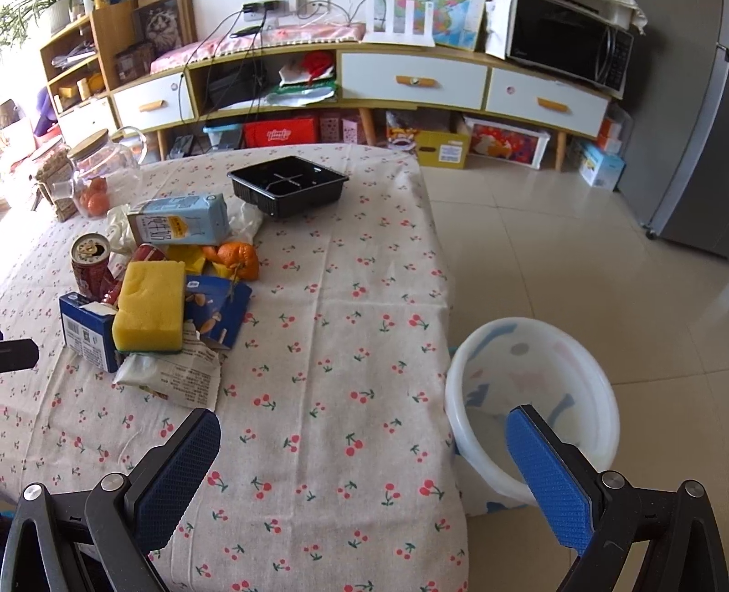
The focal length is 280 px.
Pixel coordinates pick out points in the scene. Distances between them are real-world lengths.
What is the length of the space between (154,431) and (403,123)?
108.6cm

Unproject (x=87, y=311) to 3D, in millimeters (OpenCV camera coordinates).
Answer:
(-272, 6, 229)

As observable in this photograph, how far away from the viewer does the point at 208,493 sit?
192 mm

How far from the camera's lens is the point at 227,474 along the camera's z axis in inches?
8.01

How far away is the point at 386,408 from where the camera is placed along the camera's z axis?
9.60 inches

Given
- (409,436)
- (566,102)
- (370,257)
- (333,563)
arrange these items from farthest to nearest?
(566,102)
(370,257)
(409,436)
(333,563)

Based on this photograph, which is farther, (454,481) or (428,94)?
(428,94)

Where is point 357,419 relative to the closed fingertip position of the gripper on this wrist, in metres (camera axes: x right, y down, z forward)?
(-0.003, 0.053, 0.109)

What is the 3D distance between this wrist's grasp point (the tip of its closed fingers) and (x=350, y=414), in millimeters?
122

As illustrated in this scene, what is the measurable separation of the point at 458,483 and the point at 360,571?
9.7cm

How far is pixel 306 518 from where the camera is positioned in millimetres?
186

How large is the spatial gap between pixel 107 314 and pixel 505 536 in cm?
61.3

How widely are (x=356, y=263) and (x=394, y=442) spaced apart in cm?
18.4

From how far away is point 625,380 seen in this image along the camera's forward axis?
514mm

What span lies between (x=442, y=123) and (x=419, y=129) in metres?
0.115

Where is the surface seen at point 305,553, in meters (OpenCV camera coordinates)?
(-0.038, 0.172, 0.167)

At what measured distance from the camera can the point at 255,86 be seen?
0.886 meters

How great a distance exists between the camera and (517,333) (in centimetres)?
29.2

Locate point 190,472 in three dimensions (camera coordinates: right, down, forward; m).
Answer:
(-0.052, 0.051, 0.077)

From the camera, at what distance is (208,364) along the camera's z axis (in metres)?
0.246

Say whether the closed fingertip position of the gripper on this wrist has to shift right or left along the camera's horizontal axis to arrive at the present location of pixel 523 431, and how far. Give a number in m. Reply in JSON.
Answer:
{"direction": "right", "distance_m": 0.053}

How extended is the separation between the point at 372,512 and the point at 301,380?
0.398 feet

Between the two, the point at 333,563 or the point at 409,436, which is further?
the point at 409,436

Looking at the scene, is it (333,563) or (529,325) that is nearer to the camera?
(333,563)

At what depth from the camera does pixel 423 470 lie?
0.679ft

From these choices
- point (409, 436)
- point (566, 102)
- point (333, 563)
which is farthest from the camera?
point (566, 102)

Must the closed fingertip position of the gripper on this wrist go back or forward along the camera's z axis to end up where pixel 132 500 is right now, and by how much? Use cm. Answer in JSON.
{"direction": "back", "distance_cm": 7.9}
